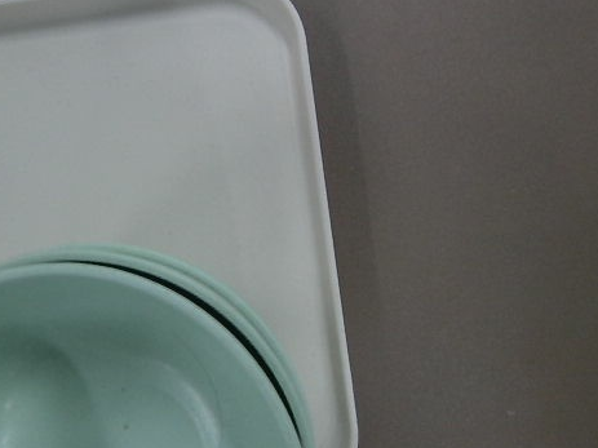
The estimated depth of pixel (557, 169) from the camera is 25 cm.
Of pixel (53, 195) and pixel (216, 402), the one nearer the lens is pixel (216, 402).
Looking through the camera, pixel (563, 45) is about 25 cm away.
